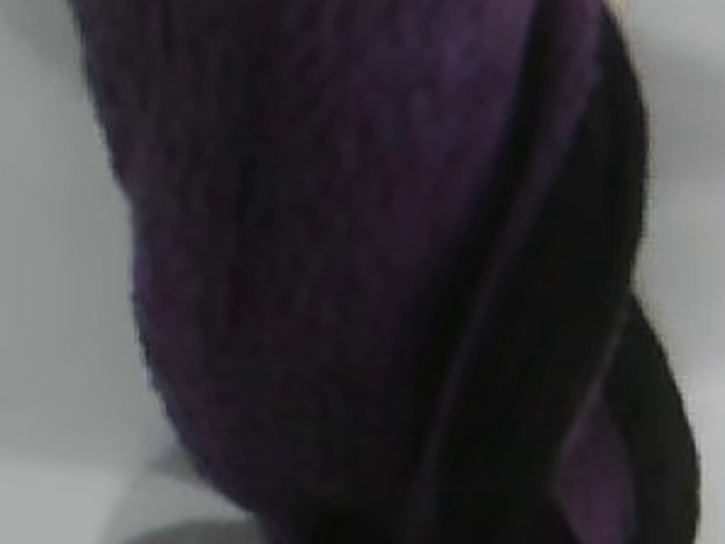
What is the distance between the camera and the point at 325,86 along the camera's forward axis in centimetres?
9.7

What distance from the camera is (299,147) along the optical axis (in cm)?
9.9

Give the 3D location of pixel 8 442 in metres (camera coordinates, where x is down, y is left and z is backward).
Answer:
(0.020, 0.041, -0.148)

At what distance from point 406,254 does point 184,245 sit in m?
0.018

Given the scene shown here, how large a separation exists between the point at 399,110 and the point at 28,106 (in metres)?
0.052

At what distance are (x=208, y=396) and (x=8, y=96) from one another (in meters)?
0.045

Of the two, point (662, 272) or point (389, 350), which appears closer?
point (389, 350)

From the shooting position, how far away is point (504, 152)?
103 millimetres

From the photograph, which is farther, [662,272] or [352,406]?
[662,272]

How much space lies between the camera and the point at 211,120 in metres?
0.100

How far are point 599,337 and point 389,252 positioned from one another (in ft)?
0.068

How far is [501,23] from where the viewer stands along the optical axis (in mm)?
98

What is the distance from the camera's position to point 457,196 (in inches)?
4.03

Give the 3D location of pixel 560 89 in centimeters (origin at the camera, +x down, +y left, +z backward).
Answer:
(-1.5, -1.6, -10.3)

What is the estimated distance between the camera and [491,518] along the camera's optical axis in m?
0.107

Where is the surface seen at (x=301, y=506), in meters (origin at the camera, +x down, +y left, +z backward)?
(0.021, 0.005, -0.113)

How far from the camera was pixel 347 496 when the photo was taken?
4.36 inches

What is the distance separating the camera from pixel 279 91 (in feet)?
0.321

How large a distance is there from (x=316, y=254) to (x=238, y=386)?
1.4cm

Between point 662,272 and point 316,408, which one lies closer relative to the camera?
point 316,408
